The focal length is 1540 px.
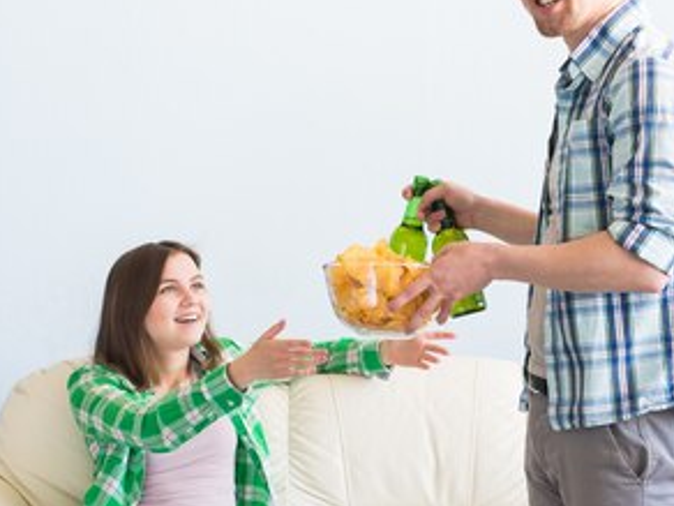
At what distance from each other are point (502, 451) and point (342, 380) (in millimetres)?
327

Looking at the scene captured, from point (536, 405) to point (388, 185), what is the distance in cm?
132

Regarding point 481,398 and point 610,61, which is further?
point 481,398

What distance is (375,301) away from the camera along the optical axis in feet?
6.67

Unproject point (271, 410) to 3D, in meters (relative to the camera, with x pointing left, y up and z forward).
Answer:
(0.12, -0.29, 2.87)

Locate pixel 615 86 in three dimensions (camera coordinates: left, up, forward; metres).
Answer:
(-0.34, 0.20, 1.88)

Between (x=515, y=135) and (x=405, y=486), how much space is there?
2.92 feet

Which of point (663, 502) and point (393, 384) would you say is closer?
point (663, 502)

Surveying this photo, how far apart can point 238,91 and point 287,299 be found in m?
0.46

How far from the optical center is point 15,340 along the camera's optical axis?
3.36 m

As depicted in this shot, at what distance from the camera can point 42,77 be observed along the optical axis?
331 cm

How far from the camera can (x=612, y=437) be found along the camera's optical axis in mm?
1918

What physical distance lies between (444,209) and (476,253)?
0.41m

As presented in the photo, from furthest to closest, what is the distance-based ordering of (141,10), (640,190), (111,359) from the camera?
(141,10) → (111,359) → (640,190)

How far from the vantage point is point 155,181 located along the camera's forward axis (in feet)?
10.9

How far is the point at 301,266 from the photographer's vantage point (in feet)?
10.9

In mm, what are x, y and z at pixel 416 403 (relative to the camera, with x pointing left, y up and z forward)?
(-149, -281, 2878)

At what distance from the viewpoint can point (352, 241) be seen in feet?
10.9

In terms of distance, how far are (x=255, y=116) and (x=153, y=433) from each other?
1.06 metres

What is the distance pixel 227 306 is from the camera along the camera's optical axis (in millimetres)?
3339

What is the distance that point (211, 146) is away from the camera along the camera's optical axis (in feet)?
10.9

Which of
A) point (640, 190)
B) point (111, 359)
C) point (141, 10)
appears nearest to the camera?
point (640, 190)
